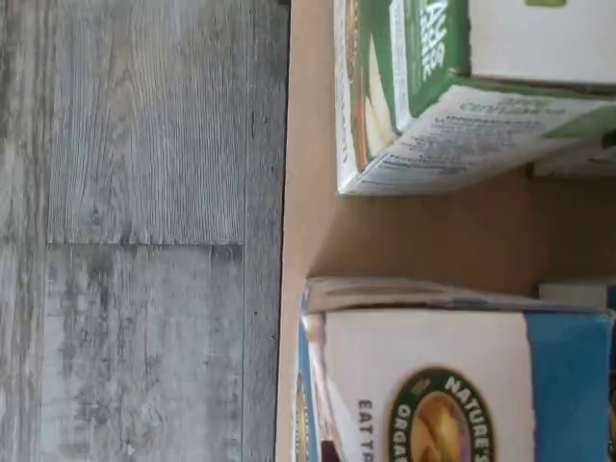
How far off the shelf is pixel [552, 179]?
Approx. 0.0 inches
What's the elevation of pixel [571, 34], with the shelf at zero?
Approx. 8.0 inches
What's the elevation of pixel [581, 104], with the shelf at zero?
Approx. 7.6 inches
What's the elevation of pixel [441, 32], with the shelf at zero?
Approx. 7.9 inches
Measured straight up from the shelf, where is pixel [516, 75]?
Approx. 8.0 inches
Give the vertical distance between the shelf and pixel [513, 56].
Approx. 8.0 inches
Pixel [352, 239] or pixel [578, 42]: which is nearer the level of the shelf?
Pixel [352, 239]
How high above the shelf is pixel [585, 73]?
Approx. 8.0 inches
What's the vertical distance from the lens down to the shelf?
Approx. 12.8 inches
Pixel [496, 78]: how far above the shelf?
Approx. 8.0 inches
